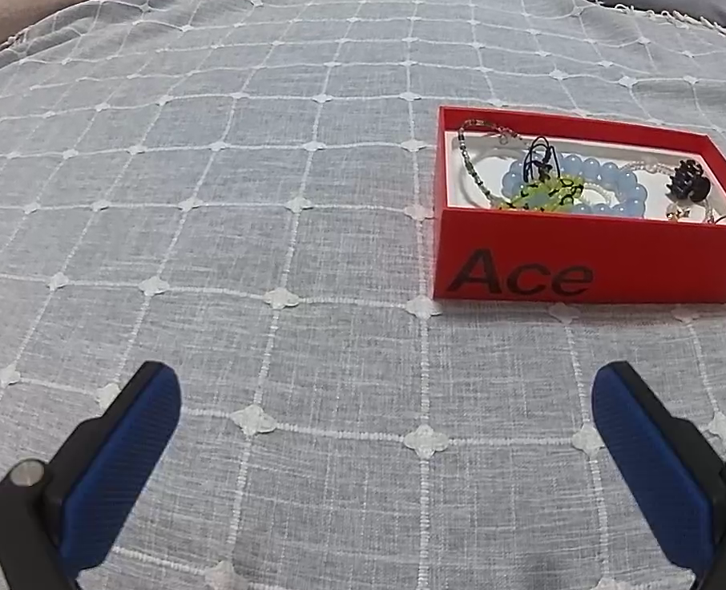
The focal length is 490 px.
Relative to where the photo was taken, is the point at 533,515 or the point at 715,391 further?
the point at 715,391

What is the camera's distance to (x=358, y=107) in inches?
14.52

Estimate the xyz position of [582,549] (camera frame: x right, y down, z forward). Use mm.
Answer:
(84, 103, 162)

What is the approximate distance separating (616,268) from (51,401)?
28.6 cm

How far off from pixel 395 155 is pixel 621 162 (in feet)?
0.49

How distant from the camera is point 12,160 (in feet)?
1.16

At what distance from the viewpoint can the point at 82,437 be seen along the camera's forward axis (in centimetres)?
7.4

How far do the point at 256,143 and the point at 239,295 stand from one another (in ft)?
0.47

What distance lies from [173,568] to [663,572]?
191mm

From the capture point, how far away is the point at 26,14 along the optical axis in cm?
55.1

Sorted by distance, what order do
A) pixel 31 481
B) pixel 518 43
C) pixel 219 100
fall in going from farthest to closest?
pixel 518 43, pixel 219 100, pixel 31 481

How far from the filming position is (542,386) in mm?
211

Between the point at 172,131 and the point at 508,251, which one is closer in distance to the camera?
the point at 508,251

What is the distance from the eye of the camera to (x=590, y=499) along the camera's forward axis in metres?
0.17

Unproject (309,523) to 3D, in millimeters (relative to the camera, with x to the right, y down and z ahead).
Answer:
(-21, 89, 177)

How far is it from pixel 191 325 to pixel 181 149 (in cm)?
17.0

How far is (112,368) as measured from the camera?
22.2cm

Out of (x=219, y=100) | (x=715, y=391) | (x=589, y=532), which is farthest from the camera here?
(x=219, y=100)

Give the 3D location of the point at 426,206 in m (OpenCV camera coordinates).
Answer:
(0.038, -0.053, 0.291)

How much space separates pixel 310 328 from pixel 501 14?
503 millimetres

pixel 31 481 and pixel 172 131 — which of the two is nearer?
pixel 31 481

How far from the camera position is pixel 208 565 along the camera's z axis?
0.16 meters

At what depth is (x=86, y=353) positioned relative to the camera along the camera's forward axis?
0.748 ft
